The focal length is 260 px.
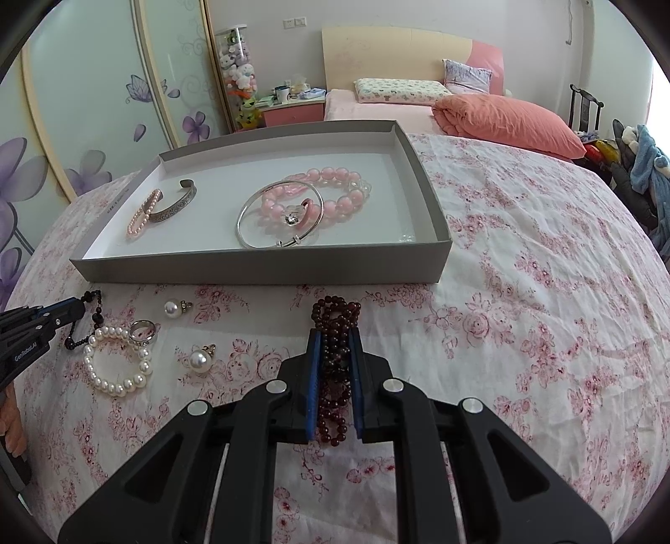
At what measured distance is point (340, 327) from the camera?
0.123 meters

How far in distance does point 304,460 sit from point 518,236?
0.213 metres

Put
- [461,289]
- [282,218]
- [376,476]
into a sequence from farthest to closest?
[282,218], [461,289], [376,476]

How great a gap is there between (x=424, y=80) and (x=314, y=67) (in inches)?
33.53

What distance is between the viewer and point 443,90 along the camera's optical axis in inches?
51.67

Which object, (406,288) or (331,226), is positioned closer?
(406,288)

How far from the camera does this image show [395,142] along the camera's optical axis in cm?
25.3

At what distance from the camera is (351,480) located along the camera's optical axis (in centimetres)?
8.5

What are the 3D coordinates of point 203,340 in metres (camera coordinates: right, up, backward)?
(-0.078, -0.040, -0.136)

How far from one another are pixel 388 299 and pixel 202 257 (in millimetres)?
110

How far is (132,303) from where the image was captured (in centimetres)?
15.7

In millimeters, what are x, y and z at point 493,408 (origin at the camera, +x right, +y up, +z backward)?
(79, -68, -97)

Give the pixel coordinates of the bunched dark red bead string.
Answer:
(335, 331)

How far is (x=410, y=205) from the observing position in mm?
194

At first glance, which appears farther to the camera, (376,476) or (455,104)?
(455,104)

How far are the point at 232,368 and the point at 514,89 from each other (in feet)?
8.983

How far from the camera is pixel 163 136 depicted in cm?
110.6

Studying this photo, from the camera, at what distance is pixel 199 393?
115mm
